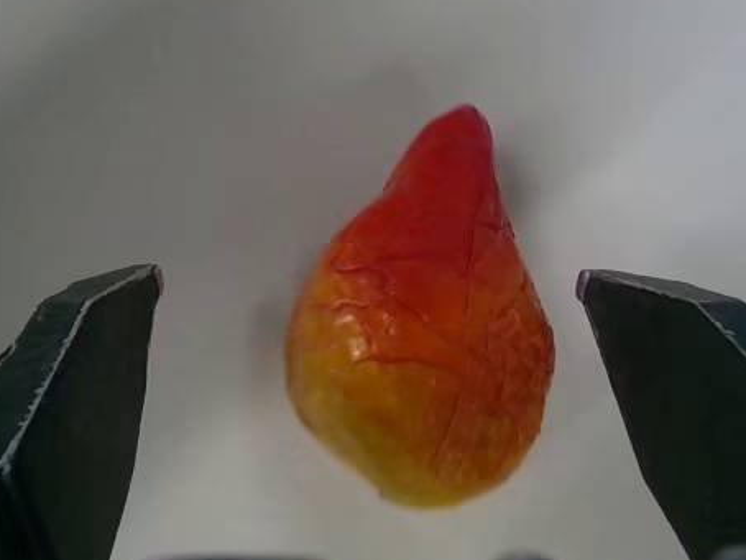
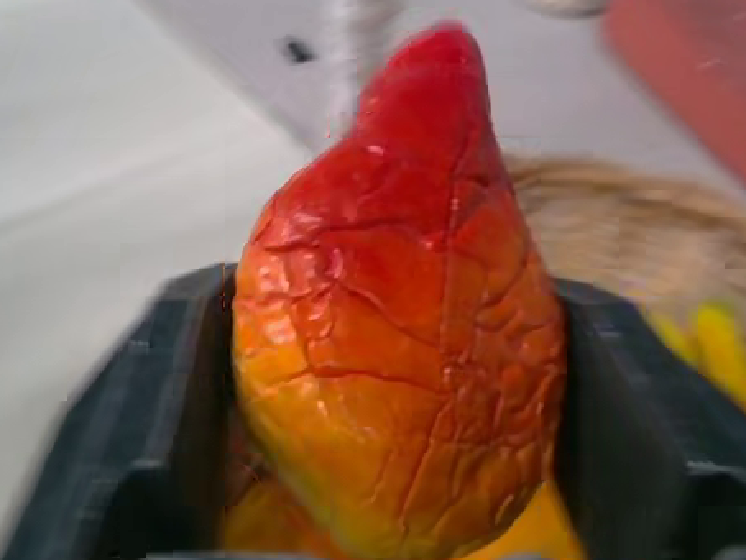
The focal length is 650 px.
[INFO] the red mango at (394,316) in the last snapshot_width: 39 millimeters.
